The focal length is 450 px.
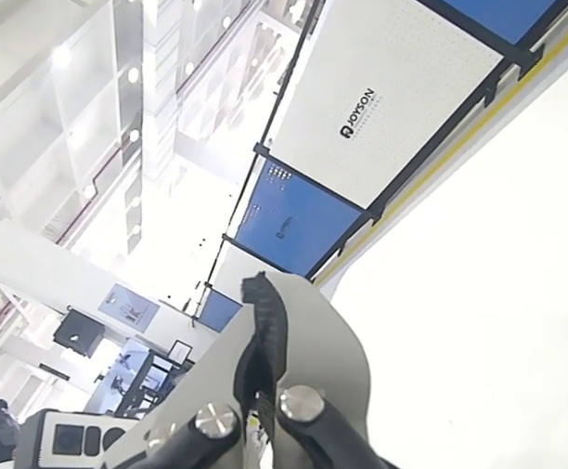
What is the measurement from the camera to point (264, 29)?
384.78 inches

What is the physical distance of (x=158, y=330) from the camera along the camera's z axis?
18.061 ft

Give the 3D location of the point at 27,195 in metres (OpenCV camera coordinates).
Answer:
(-4.413, -0.627, 7.268)

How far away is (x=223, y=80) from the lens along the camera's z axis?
9.371 meters

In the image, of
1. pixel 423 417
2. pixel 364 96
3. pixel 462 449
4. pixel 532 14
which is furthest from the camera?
pixel 364 96

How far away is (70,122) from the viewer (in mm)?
7640

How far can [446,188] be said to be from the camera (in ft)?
1.609

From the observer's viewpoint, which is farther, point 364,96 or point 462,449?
point 364,96

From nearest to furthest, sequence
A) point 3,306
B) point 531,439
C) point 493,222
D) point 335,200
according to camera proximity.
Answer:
point 531,439 → point 493,222 → point 335,200 → point 3,306

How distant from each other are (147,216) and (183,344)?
3.741 m

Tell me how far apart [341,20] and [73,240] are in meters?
6.986

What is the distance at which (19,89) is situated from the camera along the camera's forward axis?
662.1 centimetres

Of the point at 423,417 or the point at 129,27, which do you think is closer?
the point at 423,417

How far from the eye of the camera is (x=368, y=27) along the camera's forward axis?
7.923 feet

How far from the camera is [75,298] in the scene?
5.320 meters

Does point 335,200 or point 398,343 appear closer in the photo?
point 398,343

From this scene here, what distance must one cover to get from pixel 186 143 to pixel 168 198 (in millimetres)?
1190

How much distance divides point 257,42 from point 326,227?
7.274m

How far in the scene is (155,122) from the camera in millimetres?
8790

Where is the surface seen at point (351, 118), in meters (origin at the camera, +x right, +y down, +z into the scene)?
(0.433, -0.686, 2.803)

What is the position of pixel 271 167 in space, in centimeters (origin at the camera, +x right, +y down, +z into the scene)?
(-7.6, -47.2, 334.4)

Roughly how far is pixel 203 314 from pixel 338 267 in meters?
2.809

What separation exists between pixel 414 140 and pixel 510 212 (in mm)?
2571
